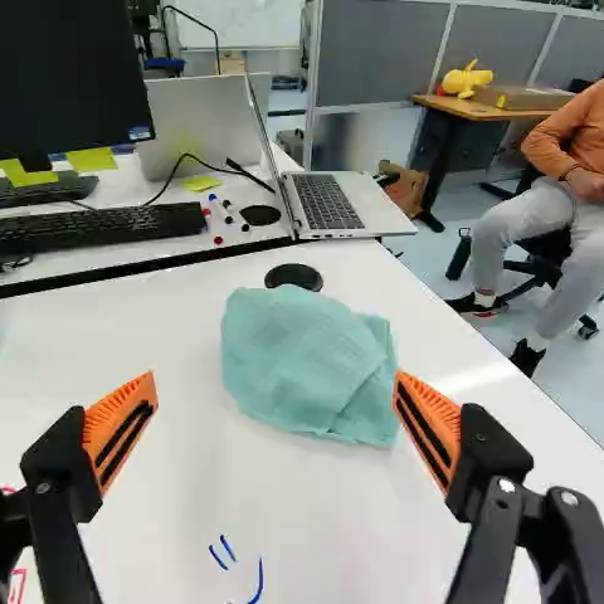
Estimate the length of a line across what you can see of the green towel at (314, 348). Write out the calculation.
Real size: about 14.8 cm
Edges: (299, 433), (324, 295)
Size in pixels = sqrt((324 - 299)^2 + (433 - 295)^2) = 140 px
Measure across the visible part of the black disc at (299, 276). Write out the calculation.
Real size: about 8.9 cm
Edges: (266, 275), (322, 278)
Size in pixels = sqrt((322 - 266)^2 + (278 - 275)^2) = 56 px
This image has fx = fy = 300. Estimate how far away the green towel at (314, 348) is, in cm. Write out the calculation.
Depth = focal length * real size / size in pixels = 300 * 14.8 / 140 = 31.7 cm
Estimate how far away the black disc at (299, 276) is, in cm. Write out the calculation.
Depth = focal length * real size / size in pixels = 300 * 8.9 / 56 = 47.7 cm
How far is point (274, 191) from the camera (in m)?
0.696
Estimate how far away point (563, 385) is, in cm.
118.6
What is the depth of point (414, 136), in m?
2.090
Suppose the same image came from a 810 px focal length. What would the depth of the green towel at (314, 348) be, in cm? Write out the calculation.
Depth = focal length * real size / size in pixels = 810 * 14.8 / 140 = 85.6 cm
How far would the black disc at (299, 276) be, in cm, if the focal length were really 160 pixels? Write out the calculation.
Depth = focal length * real size / size in pixels = 160 * 8.9 / 56 = 25.4 cm
